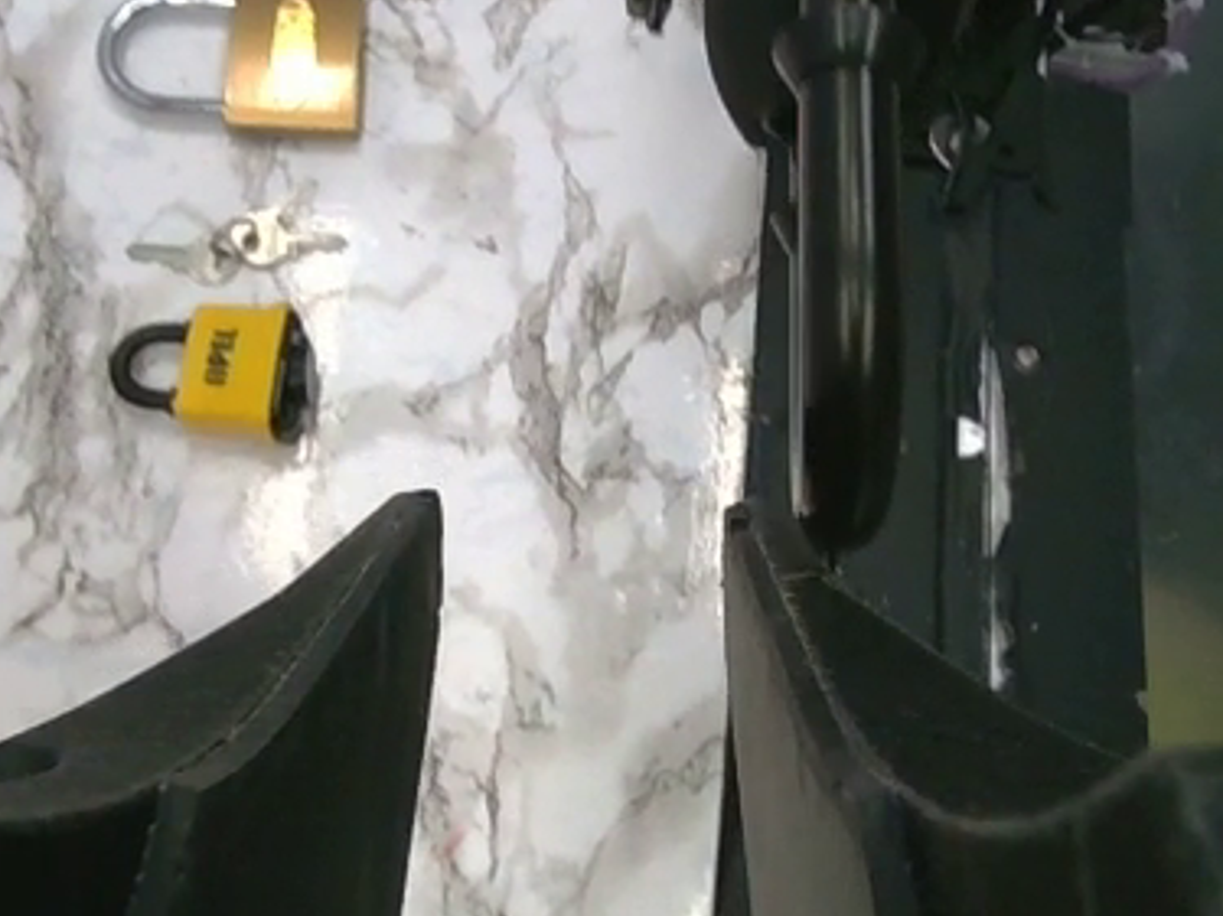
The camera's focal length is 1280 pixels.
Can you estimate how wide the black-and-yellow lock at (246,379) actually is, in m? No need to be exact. 0.04 meters.
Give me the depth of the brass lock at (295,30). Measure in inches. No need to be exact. 20 inches.
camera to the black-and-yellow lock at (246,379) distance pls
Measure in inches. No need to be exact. 17 inches.
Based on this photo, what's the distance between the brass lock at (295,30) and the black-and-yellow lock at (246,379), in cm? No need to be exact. 15 centimeters.
